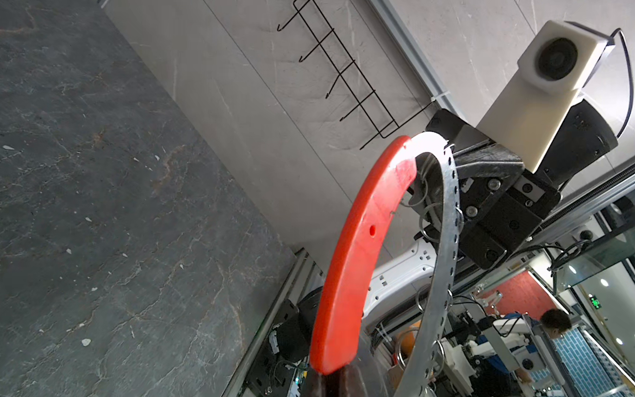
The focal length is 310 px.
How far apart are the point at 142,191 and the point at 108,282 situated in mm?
163

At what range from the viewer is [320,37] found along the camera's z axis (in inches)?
27.66

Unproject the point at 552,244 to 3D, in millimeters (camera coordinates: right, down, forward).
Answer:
(535, 98, 672)

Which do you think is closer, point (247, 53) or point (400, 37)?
point (400, 37)

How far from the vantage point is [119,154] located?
0.500 m

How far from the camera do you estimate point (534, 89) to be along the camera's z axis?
191mm

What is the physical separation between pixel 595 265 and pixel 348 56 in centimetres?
67.4

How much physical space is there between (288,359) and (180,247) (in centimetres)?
23.5

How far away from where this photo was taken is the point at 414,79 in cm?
68.3

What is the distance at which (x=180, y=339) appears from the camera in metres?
0.392

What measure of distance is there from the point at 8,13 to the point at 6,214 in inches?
13.65

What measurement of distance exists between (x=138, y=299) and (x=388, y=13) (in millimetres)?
648

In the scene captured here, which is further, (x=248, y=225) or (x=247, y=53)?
(x=247, y=53)

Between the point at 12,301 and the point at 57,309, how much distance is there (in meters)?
0.033

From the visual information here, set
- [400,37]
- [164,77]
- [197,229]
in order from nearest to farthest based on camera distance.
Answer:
1. [197,229]
2. [400,37]
3. [164,77]

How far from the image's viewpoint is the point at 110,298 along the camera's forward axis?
356 millimetres

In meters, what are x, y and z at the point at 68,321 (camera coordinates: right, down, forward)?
(-0.241, 0.112, 0.312)

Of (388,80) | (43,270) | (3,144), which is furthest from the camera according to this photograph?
(388,80)

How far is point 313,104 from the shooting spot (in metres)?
0.738

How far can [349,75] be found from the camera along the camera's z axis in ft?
2.322

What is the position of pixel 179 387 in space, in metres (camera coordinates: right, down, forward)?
(-0.156, 0.201, 0.356)

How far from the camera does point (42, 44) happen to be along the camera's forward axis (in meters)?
0.509

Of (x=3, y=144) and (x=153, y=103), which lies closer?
(x=3, y=144)
